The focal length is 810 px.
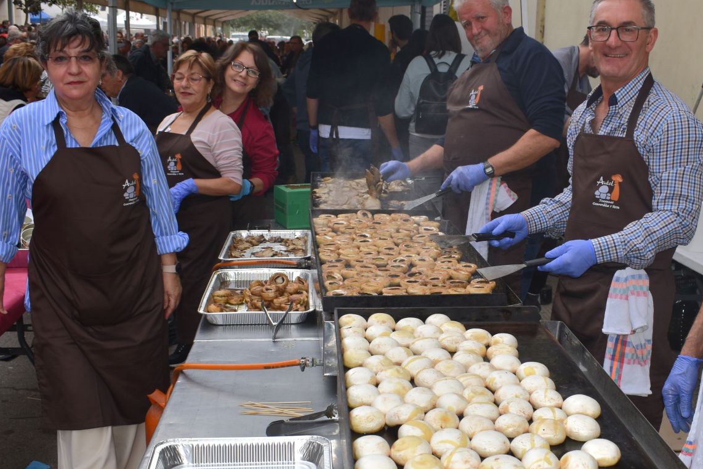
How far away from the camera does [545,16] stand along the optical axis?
11341 mm

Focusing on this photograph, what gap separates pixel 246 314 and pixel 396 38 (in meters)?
6.86

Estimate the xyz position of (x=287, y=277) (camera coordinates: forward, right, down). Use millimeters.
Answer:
(3694, -282, 193)

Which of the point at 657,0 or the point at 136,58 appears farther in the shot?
the point at 136,58

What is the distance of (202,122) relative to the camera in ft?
16.2

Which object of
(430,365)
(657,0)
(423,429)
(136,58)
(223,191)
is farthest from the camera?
(136,58)

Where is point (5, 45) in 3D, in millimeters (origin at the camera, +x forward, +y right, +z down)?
(14253, -5751, -3135)

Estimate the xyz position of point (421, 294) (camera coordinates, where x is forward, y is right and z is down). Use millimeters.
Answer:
(2934, 257, 219)

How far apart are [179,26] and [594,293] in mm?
19554

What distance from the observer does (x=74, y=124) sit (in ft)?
10.4

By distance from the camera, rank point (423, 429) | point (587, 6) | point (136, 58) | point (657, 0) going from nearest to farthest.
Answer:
point (423, 429), point (657, 0), point (587, 6), point (136, 58)

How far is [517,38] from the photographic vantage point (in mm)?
4267

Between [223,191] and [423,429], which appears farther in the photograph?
[223,191]

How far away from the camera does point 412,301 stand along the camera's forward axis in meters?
2.88

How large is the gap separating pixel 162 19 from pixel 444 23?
20.9m

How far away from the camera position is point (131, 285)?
322 centimetres

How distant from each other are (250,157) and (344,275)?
2.15 metres

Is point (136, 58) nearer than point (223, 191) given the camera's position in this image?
No

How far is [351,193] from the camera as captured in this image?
585cm

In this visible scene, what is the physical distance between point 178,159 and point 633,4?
9.38 feet

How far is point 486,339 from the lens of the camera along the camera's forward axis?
8.52 feet

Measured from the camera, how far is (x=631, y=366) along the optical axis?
9.94 ft

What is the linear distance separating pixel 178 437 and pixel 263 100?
3.65 m
